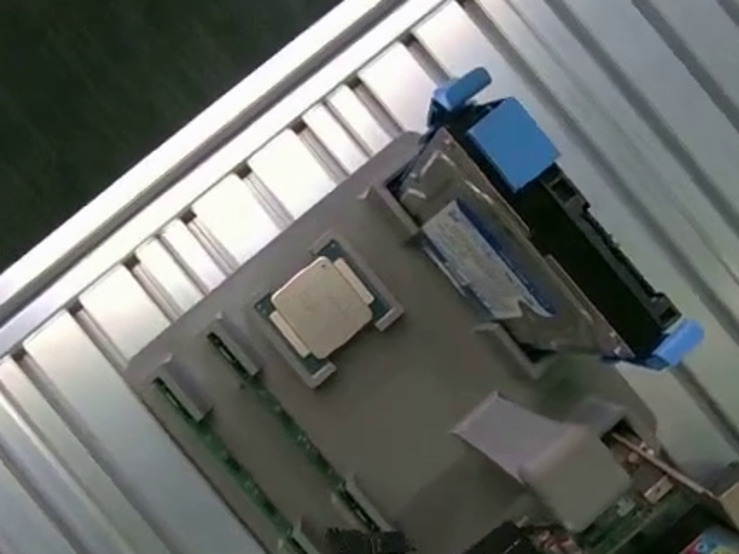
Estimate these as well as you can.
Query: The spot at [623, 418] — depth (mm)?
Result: Depth: 341 mm.
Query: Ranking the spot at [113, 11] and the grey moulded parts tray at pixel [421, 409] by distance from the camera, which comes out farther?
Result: The farther one is the spot at [113, 11].
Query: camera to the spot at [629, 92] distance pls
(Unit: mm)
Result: Approximately 401 mm.
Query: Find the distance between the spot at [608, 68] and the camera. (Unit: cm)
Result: Somewhere near 40.1 cm.
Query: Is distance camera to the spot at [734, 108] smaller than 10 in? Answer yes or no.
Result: No.
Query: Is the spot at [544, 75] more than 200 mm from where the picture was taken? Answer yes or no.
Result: Yes.
